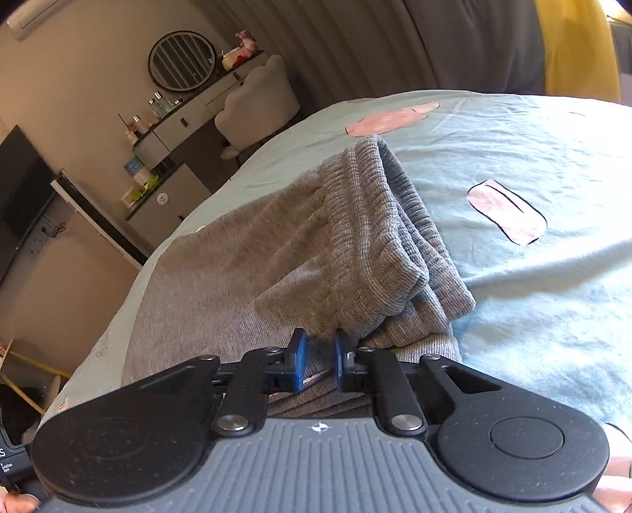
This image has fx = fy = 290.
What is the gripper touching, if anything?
The gripper's fingertips appear to be at the edge of a folded gray knit garment, but it's unclear whether they are gripping it.

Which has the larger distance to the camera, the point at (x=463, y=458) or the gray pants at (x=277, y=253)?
The gray pants at (x=277, y=253).

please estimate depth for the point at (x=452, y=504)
34 millimeters.

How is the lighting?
Bright on the right, dimmer on the left

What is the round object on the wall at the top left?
A mirror with a dark frame

